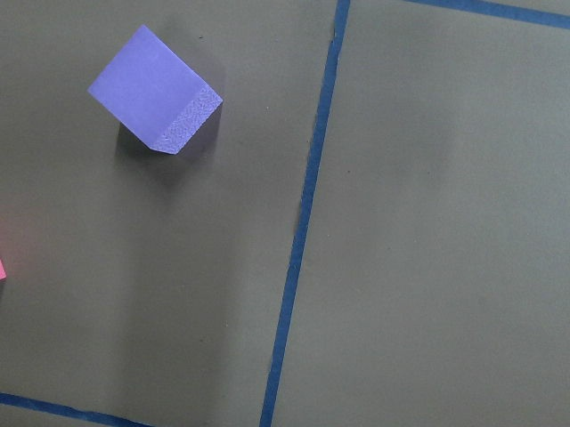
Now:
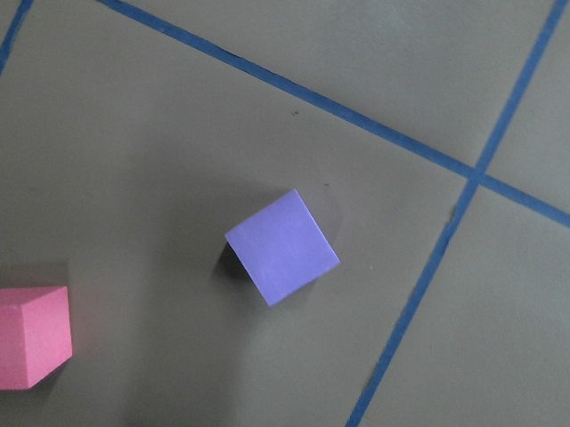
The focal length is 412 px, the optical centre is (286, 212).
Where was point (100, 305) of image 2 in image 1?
[18, 220]
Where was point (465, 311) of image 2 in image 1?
[374, 125]
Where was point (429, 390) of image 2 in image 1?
[361, 216]
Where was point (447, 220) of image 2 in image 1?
[329, 37]
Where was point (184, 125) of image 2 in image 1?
[46, 19]
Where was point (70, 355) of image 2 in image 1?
[5, 276]
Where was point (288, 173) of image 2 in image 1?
[158, 36]
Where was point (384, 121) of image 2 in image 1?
out of view
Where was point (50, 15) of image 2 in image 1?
out of view
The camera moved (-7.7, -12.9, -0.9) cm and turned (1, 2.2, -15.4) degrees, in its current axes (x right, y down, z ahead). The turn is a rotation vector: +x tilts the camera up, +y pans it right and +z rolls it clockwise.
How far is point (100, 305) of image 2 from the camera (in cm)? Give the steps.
Match in image 1: (18, 220)
Lens distortion: small
Without the rotation = (18, 220) rotated by (-1, -2.2, 15.4) degrees = (2, 152)
Parallax in y = 152 − 305 = -153 px
Pixels from centre = 152 − 212 = -60 px
Depth = (focal length × move down − pixels from centre × move ahead) ÷ parallax = (412 × (-12.9) − (-60) × (-0.9)) ÷ (-153) = (-5314.8 − 54) ÷ (-153) = -5368.8 ÷ (-153) = 35.1 cm
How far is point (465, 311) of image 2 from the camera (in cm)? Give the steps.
Match in image 1: (374, 125)
Lens distortion: small
Without the rotation = (374, 125) rotated by (-1, -2.2, 15.4) degrees = (376, 157)
Parallax in y = 157 − 311 = -154 px
Pixels from centre = 157 − 212 = -55 px
Depth = (focal length × move down − pixels from centre × move ahead) ÷ parallax = (412 × (-12.9) − (-55) × (-0.9)) ÷ (-154) = (-5314.8 − 49.5) ÷ (-154) = -5364.3 ÷ (-154) = 34.8 cm
